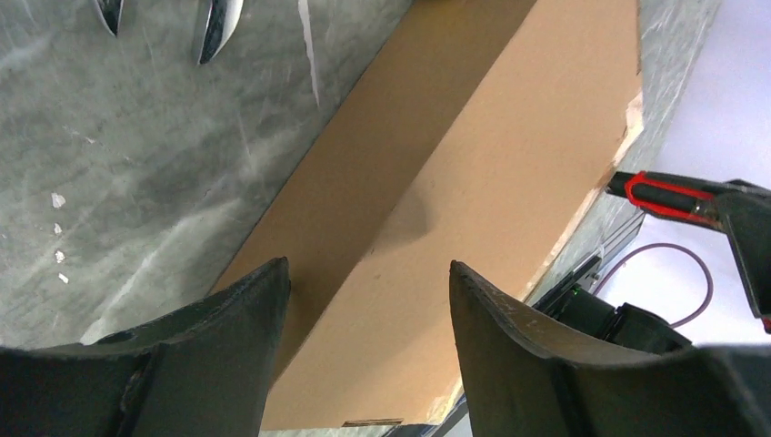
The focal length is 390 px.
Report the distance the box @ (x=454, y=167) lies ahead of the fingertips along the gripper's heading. 0.032 m
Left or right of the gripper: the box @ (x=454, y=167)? Right
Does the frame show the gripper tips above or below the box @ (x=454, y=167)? Below
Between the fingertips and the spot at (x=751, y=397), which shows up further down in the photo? The spot at (x=751, y=397)
